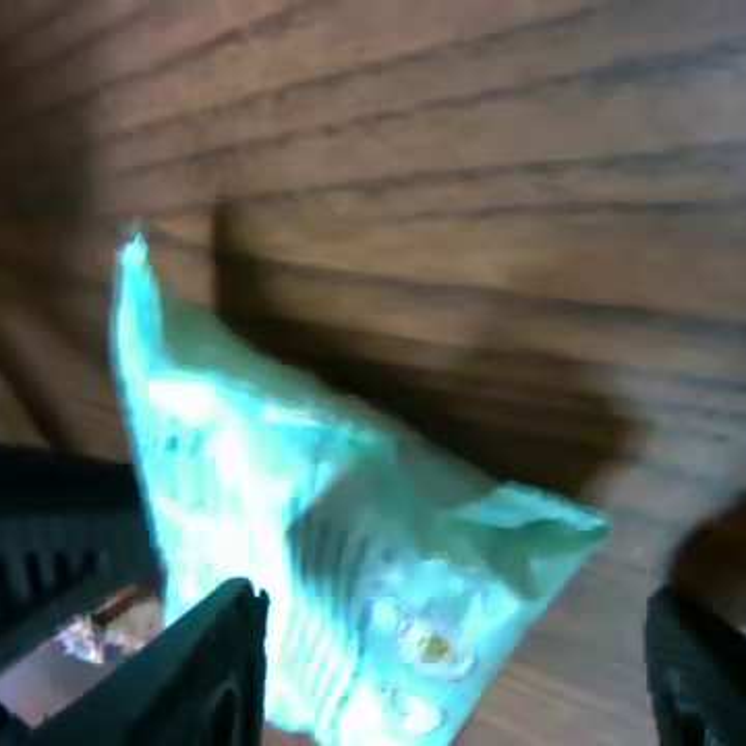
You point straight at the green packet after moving 9 mm to the left and 8 mm up.
